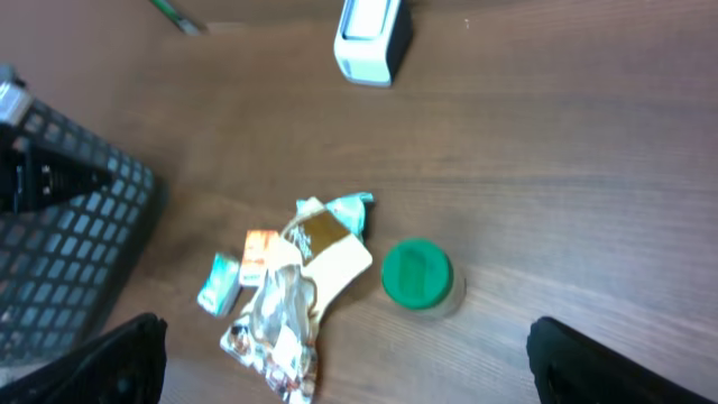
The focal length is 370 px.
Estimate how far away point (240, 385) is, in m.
0.468
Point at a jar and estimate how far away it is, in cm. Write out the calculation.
Position in the image: (424, 284)
Endpoints: (399, 304), (446, 257)
Size in pixels = √((446 - 399)² + (304 - 257)²) = 66 px
Actual size ≈ 6.2 cm
Distance = focal length · actual size / size in pixels = 370 · 6.2 / 66 = 34.8 cm
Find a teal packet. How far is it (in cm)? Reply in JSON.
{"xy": [348, 208], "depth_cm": 45.4}
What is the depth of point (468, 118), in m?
0.470
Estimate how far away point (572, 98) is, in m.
0.421
